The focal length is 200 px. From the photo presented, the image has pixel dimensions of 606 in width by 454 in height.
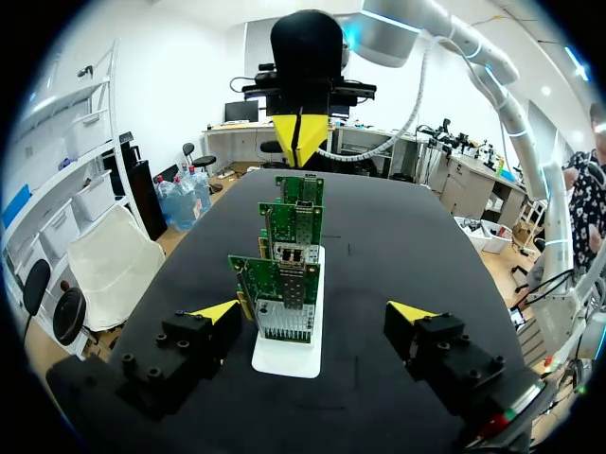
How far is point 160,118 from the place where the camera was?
1455mm

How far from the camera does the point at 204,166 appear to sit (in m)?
2.108

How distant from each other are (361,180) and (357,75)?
8.371 ft

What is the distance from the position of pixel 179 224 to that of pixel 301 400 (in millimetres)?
1921

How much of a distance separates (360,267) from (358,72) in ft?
9.766

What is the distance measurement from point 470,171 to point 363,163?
4.761 ft

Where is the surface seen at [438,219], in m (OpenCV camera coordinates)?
(0.355, -0.032, 0.478)

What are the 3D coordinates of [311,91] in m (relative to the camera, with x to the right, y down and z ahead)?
(0.000, -0.133, 0.155)

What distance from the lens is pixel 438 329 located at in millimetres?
64

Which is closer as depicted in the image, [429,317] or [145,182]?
[429,317]

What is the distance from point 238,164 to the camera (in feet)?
10.231

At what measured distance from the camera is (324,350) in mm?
213

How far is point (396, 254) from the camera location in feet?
1.181

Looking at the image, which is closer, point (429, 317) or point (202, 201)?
point (429, 317)

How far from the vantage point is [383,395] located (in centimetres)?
15.9

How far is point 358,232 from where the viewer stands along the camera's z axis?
0.413 meters

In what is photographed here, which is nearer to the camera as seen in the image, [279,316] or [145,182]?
[279,316]

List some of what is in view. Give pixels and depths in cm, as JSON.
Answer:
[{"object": "cards", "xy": [280, 292], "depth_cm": 14.2}, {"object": "white holder", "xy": [284, 354], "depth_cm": 20.2}]
